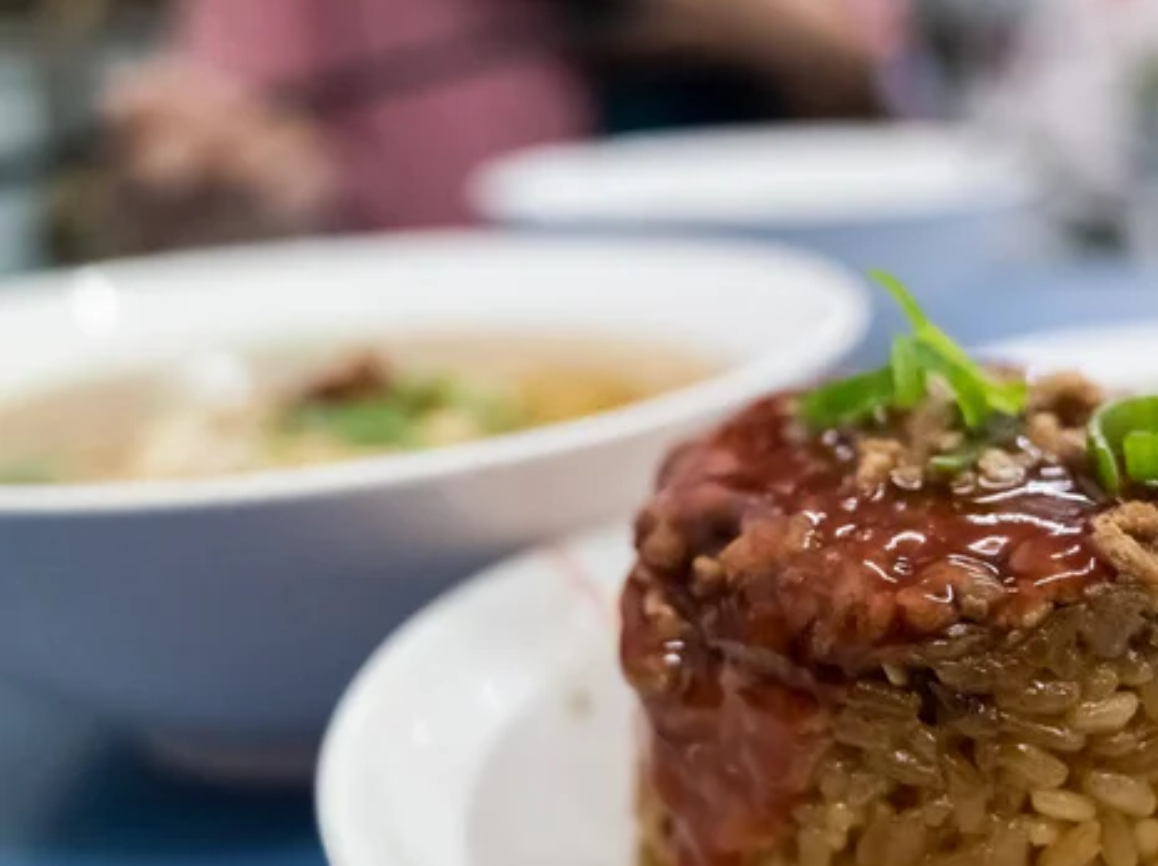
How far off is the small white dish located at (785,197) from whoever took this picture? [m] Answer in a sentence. In camera coordinates, the small white dish located at (785,197) has a depth of 0.566m.
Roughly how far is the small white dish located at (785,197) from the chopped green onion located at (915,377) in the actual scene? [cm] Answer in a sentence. The 3D distance between the small white dish located at (785,197) and the chopped green onion located at (915,377) comes to 30.3cm.
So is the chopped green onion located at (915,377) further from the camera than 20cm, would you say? Yes.
